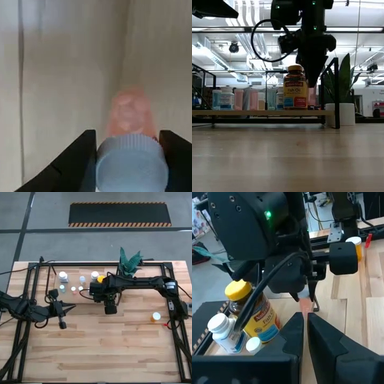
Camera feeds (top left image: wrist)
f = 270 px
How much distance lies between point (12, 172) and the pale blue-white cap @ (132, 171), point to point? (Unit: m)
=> approx 0.158 m
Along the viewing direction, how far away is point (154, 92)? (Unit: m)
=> It's roughly 0.168 m from the lens.
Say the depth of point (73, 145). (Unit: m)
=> Around 0.091 m.
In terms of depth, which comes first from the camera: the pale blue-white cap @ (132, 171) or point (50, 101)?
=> The pale blue-white cap @ (132, 171) is closest.
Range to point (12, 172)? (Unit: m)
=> The depth is 0.223 m.
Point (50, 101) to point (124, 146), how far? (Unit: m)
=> Close to 0.127 m.
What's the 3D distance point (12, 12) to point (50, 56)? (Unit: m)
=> Looks like 0.039 m.
